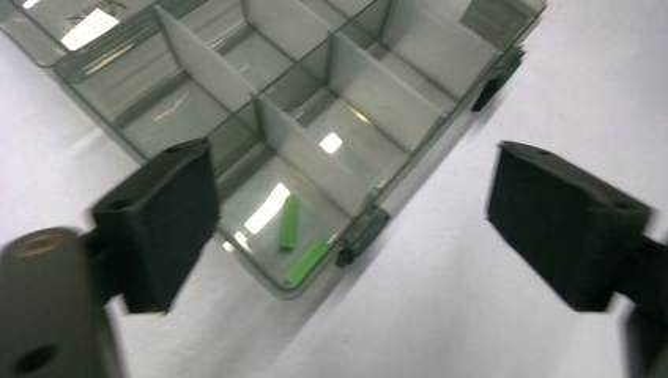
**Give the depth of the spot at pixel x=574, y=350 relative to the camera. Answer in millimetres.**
~158 mm

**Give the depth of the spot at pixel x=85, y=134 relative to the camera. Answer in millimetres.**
~167 mm

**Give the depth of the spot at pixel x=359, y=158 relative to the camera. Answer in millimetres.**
~179 mm

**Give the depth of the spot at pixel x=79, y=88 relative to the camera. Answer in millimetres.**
~174 mm

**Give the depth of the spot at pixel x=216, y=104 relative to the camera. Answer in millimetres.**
~180 mm

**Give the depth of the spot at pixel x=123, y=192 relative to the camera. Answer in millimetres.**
~69 mm

